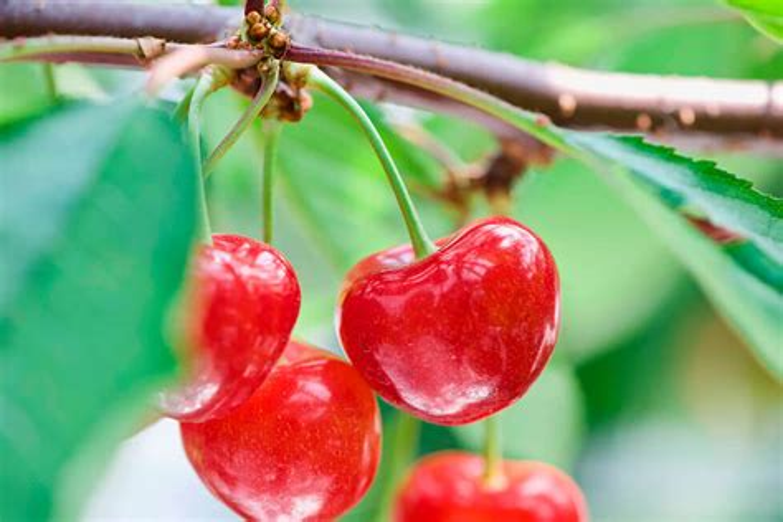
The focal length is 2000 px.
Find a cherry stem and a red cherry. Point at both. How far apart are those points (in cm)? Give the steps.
Cherry stem: at (384, 159), depth ≈ 22.5 cm
Red cherry: at (455, 321), depth ≈ 21.4 cm
Gap in the image plane ≈ 1.9 cm
Depth gap = 22.5 - 21.4 = 1.1 cm
Straight-line distance = √(gap in the image plane² + depth gap²) = √(1.9² + 1.1²) = 2.2 cm
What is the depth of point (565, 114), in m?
0.272
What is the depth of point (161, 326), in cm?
17.5
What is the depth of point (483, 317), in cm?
21.4
